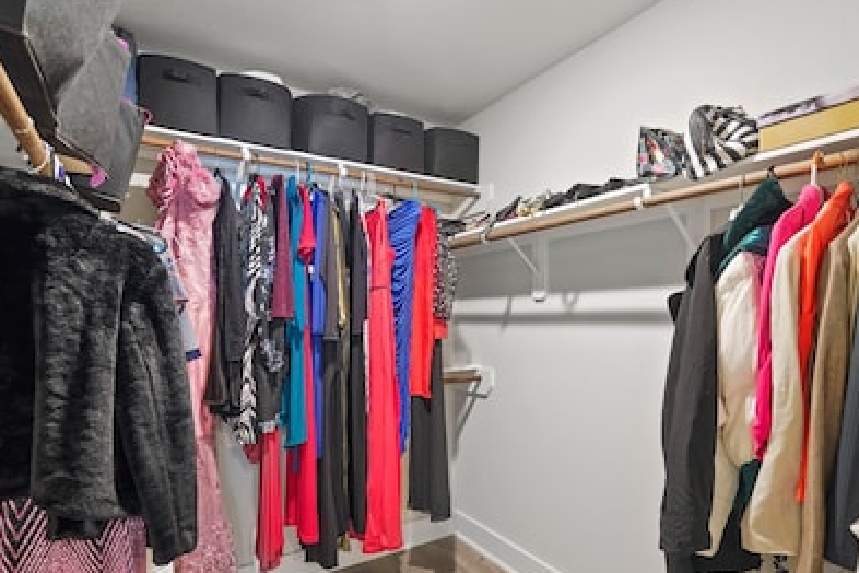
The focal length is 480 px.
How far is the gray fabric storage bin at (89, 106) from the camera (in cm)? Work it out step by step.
Edges: (108, 30), (81, 160)
Real span ≈ 25.5 cm
Span in the image = sqrt((108 - 81)^2 + (160 - 30)^2) = 133 px
Distance from the camera = focal length * real span / span in the image = 480 * 25.5 / 133 = 92.0 cm
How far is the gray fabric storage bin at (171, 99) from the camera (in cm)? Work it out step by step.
Edges: (138, 94), (217, 94)
Real span ≈ 29.3 cm
Span in the image = 217 - 138 = 79 px
Distance from the camera = focal length * real span / span in the image = 480 * 29.3 / 79 = 178.0 cm
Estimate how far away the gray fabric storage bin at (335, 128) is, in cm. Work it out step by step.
Edges: (291, 127), (369, 127)
Real span ≈ 34.0 cm
Span in the image = 369 - 291 = 78 px
Distance from the camera = focal length * real span / span in the image = 480 * 34.0 / 78 = 209.2 cm
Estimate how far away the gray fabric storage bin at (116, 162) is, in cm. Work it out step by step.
Edges: (144, 112), (85, 198)
Real span ≈ 27.3 cm
Span in the image = sqrt((144 - 85)^2 + (198 - 112)^2) = 104 px
Distance from the camera = focal length * real span / span in the image = 480 * 27.3 / 104 = 126.0 cm
